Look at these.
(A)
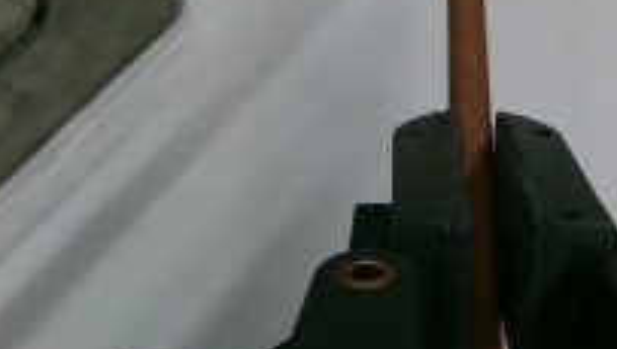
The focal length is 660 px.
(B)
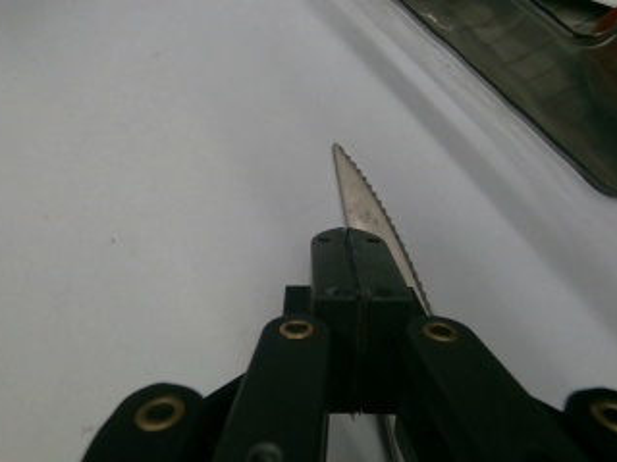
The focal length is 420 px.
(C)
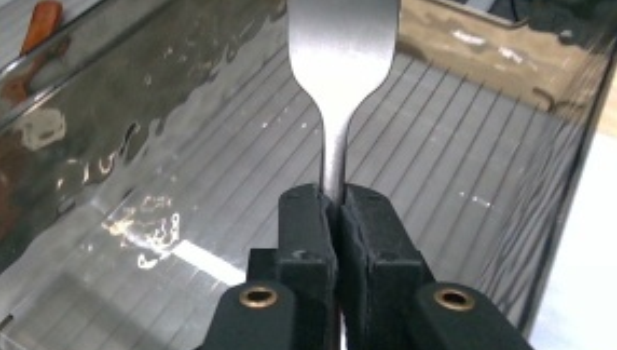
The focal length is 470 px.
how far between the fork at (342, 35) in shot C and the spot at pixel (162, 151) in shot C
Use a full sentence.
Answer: The Euclidean distance from the fork at (342, 35) in shot C to the spot at pixel (162, 151) in shot C measures 13.8 centimeters.
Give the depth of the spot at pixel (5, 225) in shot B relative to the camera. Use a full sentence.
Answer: Measured from the camera, the spot at pixel (5, 225) in shot B is 12.0 centimeters away.
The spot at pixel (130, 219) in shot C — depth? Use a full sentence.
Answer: The range from the camera to the spot at pixel (130, 219) in shot C is 20.4 centimeters.
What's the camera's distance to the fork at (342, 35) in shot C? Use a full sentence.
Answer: The camera depth at the fork at (342, 35) in shot C is 10.6 centimeters.
